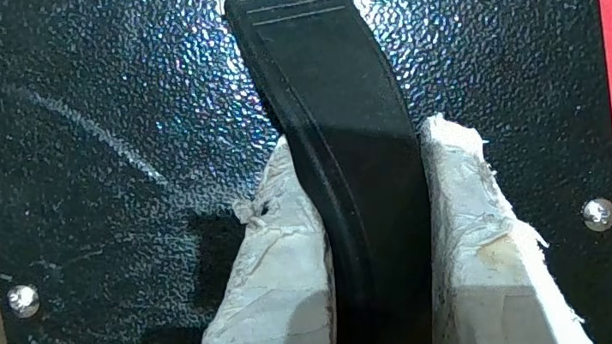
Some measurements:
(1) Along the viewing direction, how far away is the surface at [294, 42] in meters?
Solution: Depth: 0.108 metres.
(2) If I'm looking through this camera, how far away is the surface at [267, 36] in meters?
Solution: 0.107 metres or so.
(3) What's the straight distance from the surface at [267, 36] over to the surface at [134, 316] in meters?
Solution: It comes to 0.065 metres.
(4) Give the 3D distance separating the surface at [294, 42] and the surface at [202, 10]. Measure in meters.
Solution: approx 0.024 metres
